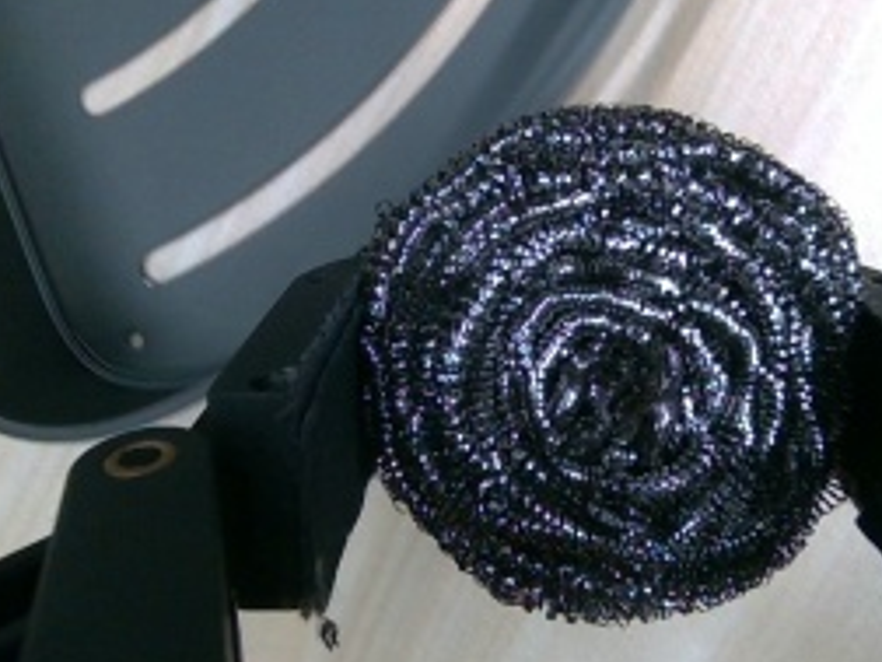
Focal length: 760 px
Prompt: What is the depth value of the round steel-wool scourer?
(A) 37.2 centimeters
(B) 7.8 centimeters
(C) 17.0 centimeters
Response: (B)

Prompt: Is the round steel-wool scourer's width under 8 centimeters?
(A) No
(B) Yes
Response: (B)

